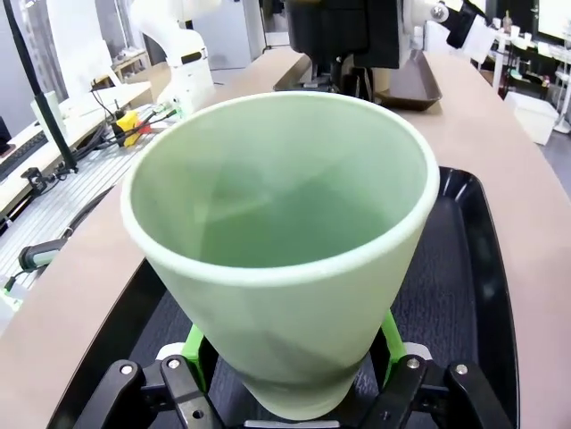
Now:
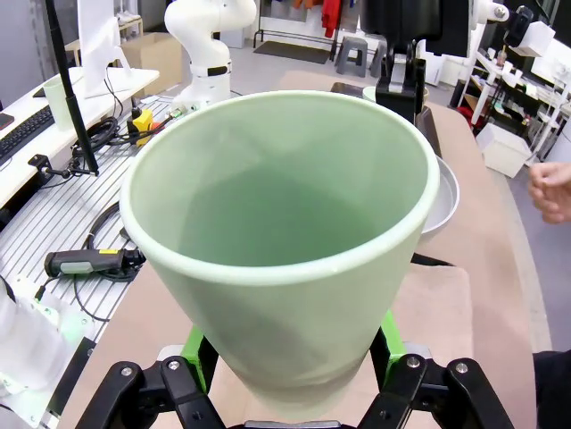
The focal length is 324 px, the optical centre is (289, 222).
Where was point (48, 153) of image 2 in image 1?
[40, 165]
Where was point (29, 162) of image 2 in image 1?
[22, 175]
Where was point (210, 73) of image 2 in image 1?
[184, 61]
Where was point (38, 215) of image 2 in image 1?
[28, 222]
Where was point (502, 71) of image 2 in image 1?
[511, 37]
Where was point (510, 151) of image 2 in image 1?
[537, 116]
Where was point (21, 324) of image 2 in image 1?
out of view
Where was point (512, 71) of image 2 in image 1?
[521, 35]
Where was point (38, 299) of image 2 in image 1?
[7, 290]
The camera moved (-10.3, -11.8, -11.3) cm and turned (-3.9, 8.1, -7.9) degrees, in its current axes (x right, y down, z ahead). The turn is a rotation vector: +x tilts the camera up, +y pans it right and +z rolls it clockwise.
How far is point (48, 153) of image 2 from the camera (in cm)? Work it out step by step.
Same point in image 1: (40, 165)
Lens distortion: too large to triangulate
Depth by eye ~ 71.4 cm
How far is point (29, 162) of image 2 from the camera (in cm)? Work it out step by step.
Same point in image 1: (22, 175)
Lens distortion: too large to triangulate
Depth by eye ~ 66.7 cm
